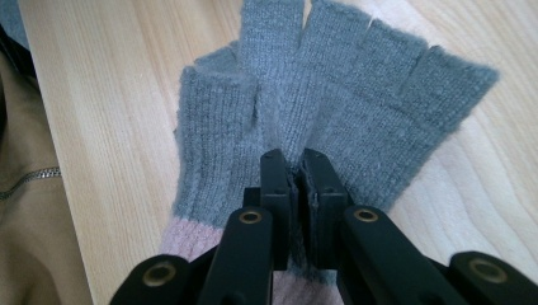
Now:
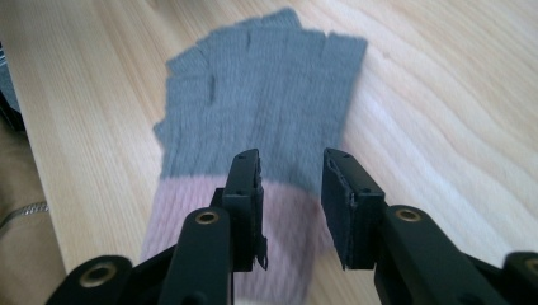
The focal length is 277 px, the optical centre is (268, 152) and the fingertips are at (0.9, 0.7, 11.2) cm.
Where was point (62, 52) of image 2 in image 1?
[83, 18]
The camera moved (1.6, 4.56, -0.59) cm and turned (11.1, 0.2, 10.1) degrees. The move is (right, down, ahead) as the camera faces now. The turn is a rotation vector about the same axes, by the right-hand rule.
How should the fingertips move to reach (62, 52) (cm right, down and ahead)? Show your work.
In image 1: (83, 18)
Lens distortion: small
Without the rotation = (83, 18) rotated by (-11.1, -0.2, -10.1) degrees = (78, 110)
Shift in y = 110 − 52 = 58 px
Pixels from centre = 110 − 152 = -42 px
Depth = (focal length × move down − pixels from centre × move ahead) / shift = (277 × 4.56 − (-42) × (-0.59)) / 58 = (1263.12 − 24.78) / 58 = 1238.34 / 58 = 21.4 cm
Right of the camera ≈ -16.1 cm
Down from the camera ≈ -7.8 cm
Offset = (right, down, depth) − fingertips = (-16.1, -7.8, 21.4) − (0.9, 0.7, 11.2) = (-17.0, -8.5, 10.2) cm
Between the fingers? no
